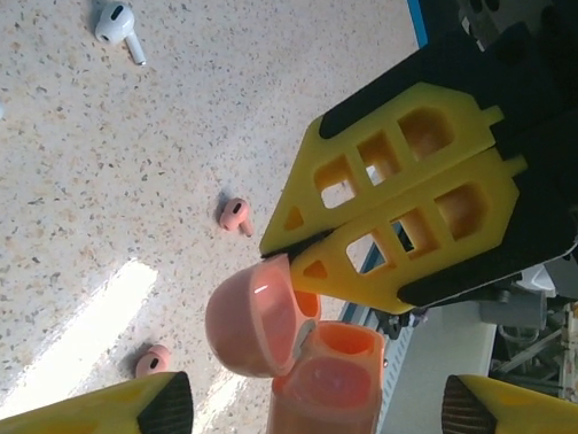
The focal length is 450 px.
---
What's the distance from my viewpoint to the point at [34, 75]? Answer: 0.207 meters
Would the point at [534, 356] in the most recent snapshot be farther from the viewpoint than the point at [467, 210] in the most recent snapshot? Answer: yes
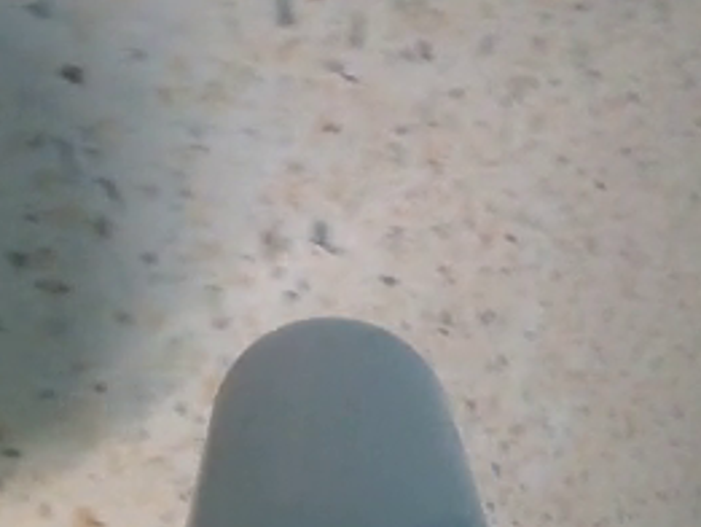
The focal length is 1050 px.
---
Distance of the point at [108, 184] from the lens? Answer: 0.113 meters
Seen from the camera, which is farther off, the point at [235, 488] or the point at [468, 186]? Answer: the point at [468, 186]
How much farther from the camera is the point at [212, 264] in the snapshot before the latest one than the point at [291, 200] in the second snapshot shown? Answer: 0.153 meters
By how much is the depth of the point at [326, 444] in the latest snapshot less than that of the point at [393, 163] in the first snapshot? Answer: 0.028 meters
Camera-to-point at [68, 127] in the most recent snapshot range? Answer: 0.107 meters
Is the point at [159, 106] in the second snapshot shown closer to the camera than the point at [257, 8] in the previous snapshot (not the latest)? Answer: yes
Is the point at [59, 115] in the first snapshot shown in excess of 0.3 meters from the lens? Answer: no
